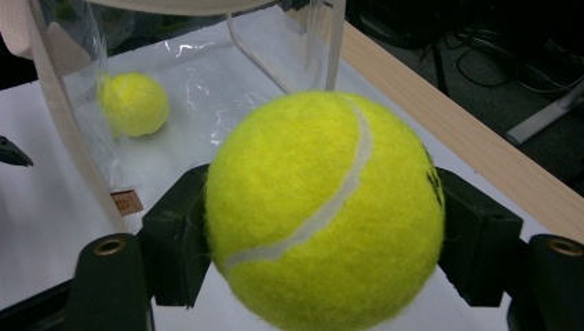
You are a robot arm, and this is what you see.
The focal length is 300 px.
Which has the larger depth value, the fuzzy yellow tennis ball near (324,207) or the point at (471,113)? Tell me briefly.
The farther one is the point at (471,113).

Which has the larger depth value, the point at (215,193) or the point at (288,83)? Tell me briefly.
The farther one is the point at (288,83).

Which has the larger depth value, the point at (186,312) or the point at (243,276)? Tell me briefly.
The farther one is the point at (186,312).

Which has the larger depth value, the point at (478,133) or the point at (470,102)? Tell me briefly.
The farther one is the point at (470,102).

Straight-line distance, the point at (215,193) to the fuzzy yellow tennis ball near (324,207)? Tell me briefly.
Best guess: 2.8 cm.

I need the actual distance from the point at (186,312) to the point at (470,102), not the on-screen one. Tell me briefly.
Around 146.4 cm.

